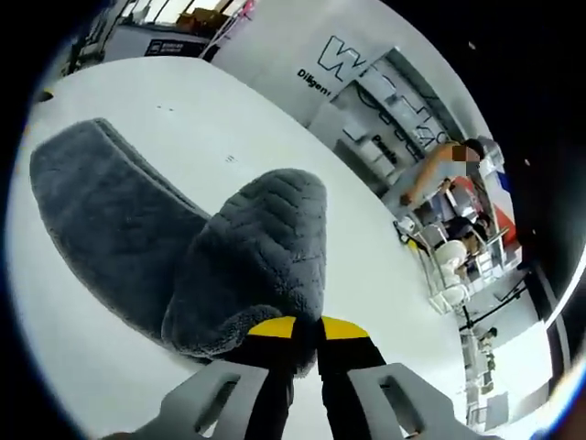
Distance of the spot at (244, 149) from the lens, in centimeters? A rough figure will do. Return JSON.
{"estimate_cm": 39}

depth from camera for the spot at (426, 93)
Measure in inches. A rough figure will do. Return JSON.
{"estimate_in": 58}

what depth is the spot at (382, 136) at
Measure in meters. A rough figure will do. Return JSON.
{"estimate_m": 2.18}

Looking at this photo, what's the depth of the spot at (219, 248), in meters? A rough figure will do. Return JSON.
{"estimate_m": 0.13}

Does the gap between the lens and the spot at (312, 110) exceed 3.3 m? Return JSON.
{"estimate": false}

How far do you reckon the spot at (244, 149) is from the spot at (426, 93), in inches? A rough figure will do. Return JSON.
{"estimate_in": 92}

